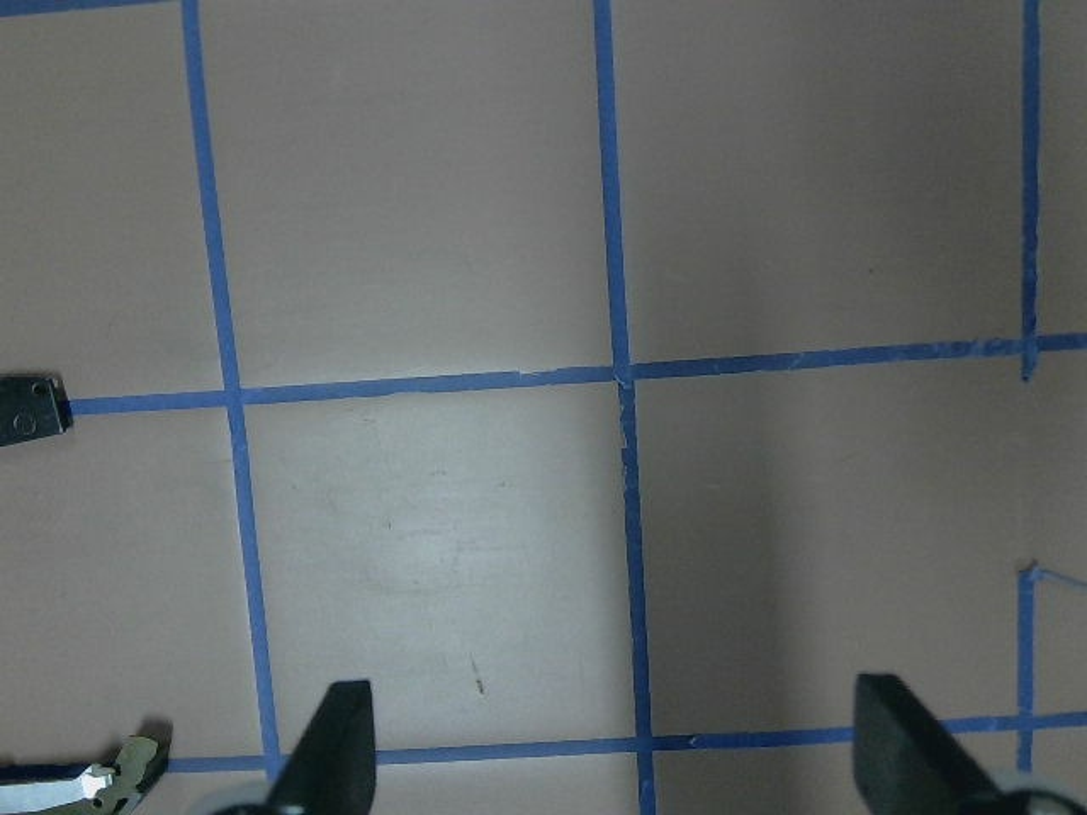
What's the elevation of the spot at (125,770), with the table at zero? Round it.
roughly 0.03 m
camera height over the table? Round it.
roughly 0.48 m
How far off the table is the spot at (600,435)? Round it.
roughly 0.00 m
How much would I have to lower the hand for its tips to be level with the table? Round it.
roughly 0.33 m
